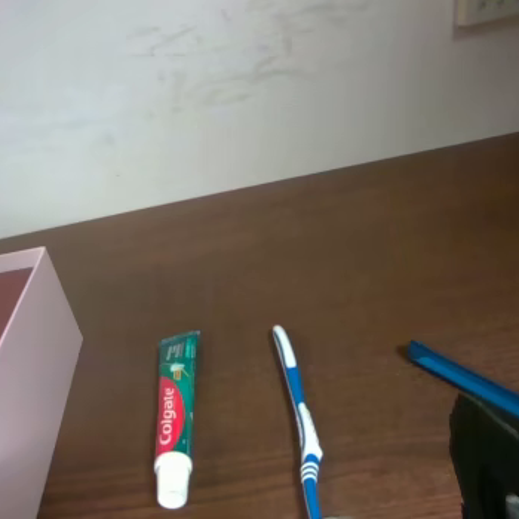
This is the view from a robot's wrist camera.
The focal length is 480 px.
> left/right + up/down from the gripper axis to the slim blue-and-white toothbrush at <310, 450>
It's 0.063 metres to the right and 0.136 metres down in the gripper's frame.
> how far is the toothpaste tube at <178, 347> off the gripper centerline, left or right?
Probably 0.012 metres to the left.
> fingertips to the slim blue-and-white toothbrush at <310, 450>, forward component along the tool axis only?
0.121 metres or so.
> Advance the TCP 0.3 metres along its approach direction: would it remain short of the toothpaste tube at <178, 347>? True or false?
false
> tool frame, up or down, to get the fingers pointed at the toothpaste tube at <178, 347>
For pointing at the toothpaste tube at <178, 347>, the required vertical shift in the tool frame is down.
